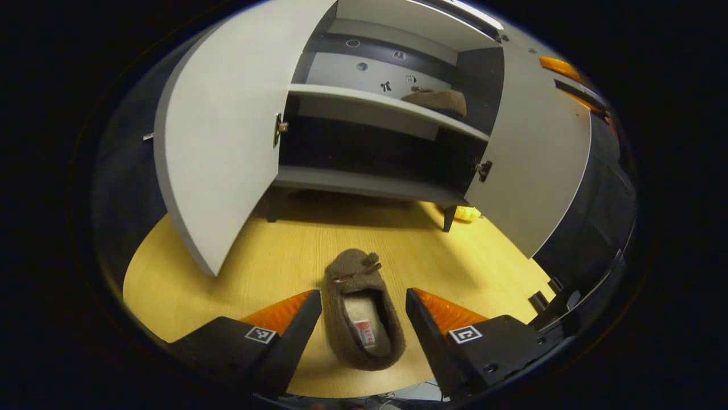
What depth does the camera see the wooden floor @ (x=273, y=256) at?
Answer: In this image, the depth of the wooden floor @ (x=273, y=256) is roughly 301 millimetres.
how far behind the spot at (x=259, y=135), depth-wise, is the spot at (x=375, y=74)?
Answer: The depth of the spot at (x=375, y=74) exceeds that of the spot at (x=259, y=135) by 251 millimetres.
The spot at (x=408, y=144) vs the spot at (x=306, y=258): is the first one farther from the camera?
Answer: Yes.
Say how much deeper the spot at (x=451, y=151) sits than the spot at (x=418, y=321).
Answer: Relative to the spot at (x=418, y=321), the spot at (x=451, y=151) is further back by 391 millimetres.
What's the range from the camera to the spot at (x=332, y=87)?
Answer: From the viewpoint of this photo, the spot at (x=332, y=87) is 232 millimetres away.
The spot at (x=332, y=87) and the wooden floor @ (x=273, y=256): distance?
Answer: Taking depth into account, the spot at (x=332, y=87) and the wooden floor @ (x=273, y=256) are 352 millimetres apart.
